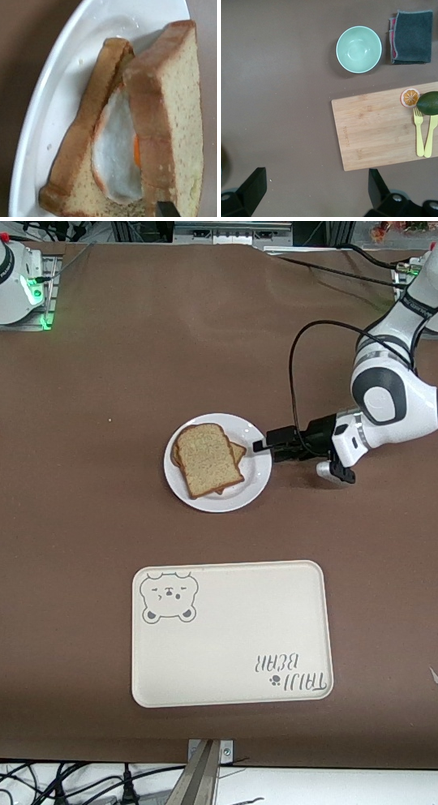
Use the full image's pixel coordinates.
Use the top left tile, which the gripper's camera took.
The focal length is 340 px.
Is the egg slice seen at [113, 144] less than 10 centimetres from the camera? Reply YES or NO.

NO

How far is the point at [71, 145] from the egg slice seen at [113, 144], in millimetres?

roughly 27 millimetres

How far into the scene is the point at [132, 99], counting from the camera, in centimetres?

roughly 18 centimetres

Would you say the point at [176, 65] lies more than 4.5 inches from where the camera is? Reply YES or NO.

YES

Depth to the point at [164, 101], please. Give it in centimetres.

roughly 17 centimetres

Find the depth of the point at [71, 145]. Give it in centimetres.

roughly 20 centimetres

